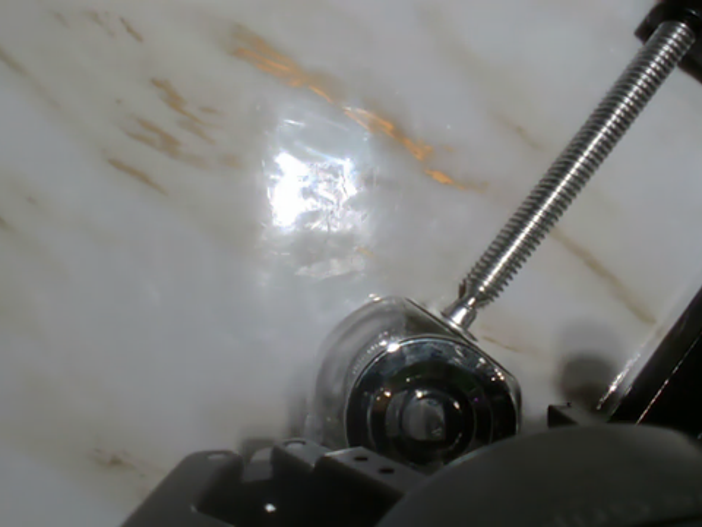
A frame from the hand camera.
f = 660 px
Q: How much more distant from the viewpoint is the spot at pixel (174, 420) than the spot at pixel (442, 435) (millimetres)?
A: 66mm
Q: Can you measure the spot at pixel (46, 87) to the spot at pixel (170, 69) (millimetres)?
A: 55mm
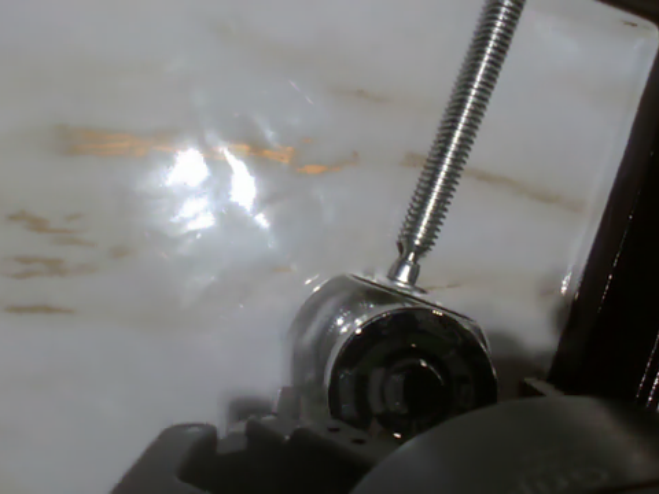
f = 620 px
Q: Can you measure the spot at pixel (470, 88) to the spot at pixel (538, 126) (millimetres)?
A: 36mm
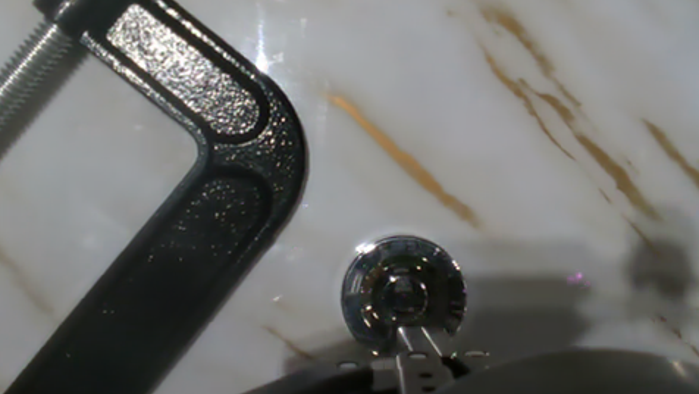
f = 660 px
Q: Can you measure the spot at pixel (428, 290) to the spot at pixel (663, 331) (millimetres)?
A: 108mm
